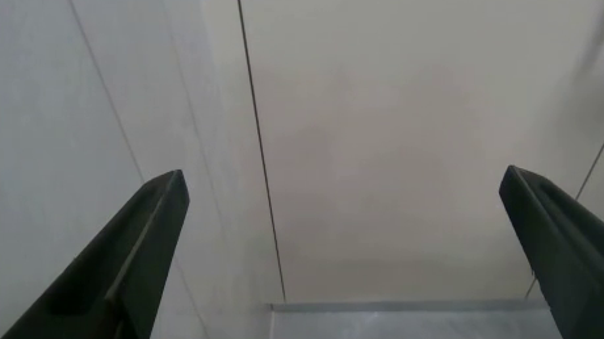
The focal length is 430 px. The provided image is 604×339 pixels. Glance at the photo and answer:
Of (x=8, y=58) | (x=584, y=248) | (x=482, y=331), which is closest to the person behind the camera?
(x=584, y=248)

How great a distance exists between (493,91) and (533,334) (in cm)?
51.6

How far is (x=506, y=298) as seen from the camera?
0.677 meters

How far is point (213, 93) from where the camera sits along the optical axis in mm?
428

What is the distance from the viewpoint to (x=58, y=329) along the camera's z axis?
74mm

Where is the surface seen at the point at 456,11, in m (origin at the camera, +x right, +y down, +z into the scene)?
(0.139, -0.142, 0.389)

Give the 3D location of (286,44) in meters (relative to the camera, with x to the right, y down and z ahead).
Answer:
(-0.014, -0.119, 0.419)

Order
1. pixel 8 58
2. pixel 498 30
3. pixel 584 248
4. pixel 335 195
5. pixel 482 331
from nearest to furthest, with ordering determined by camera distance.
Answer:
pixel 584 248 → pixel 8 58 → pixel 498 30 → pixel 335 195 → pixel 482 331

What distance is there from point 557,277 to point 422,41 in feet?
1.137

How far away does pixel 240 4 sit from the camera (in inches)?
15.62

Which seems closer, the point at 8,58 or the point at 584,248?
the point at 584,248

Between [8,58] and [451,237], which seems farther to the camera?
[451,237]

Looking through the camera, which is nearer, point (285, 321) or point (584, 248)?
point (584, 248)

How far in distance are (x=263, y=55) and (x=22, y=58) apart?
28.7 centimetres

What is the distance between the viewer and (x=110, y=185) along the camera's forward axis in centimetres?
21.3

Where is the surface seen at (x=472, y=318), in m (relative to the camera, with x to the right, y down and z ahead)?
(0.312, 0.273, 0.753)

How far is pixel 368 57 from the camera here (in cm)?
42.4

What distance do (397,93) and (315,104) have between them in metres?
0.086

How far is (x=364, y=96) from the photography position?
45.2 cm

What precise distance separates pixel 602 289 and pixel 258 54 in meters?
0.383

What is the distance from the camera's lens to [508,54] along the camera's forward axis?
41.2 centimetres

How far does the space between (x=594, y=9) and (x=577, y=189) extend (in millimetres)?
229

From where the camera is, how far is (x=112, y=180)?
0.214m
